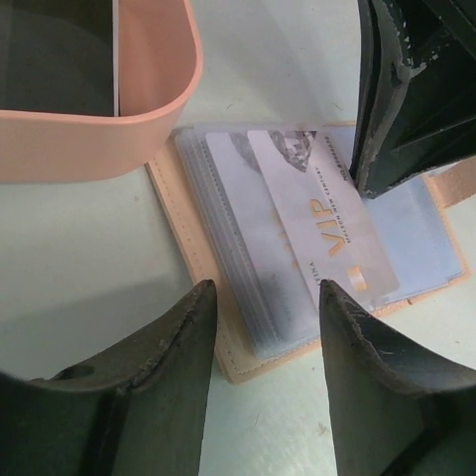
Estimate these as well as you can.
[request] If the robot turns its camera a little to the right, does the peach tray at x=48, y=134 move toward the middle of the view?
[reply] no
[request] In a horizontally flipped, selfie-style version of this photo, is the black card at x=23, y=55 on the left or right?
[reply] right
